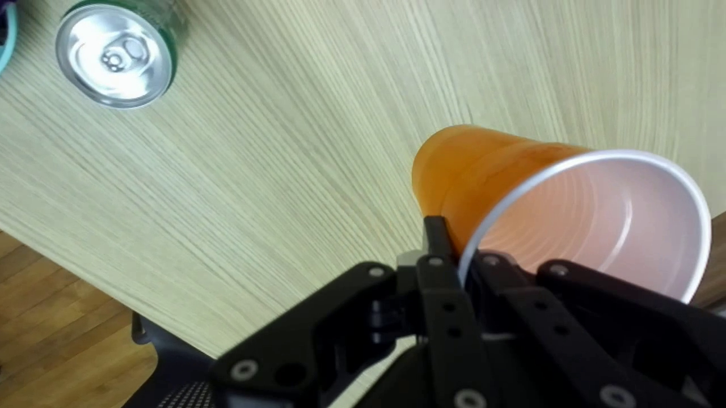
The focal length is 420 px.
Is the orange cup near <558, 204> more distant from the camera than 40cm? nope
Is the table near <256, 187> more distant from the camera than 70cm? nope
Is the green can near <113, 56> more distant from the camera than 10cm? yep
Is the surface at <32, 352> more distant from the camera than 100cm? yep
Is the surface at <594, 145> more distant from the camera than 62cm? nope
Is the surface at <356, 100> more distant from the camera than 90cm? nope
